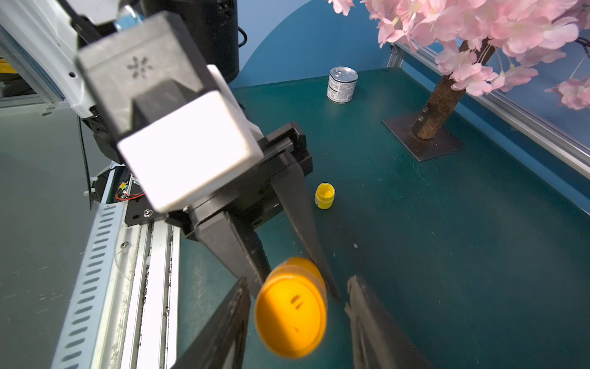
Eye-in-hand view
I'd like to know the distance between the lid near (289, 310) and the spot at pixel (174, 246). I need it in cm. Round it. 30 cm
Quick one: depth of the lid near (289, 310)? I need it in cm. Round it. 9 cm
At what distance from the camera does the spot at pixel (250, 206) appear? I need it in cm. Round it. 15 cm
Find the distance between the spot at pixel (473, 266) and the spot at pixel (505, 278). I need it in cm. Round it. 4 cm
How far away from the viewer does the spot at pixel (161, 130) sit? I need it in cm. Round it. 6 cm
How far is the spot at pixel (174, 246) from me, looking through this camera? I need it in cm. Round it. 32 cm
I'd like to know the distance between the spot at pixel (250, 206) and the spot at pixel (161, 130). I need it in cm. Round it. 10 cm
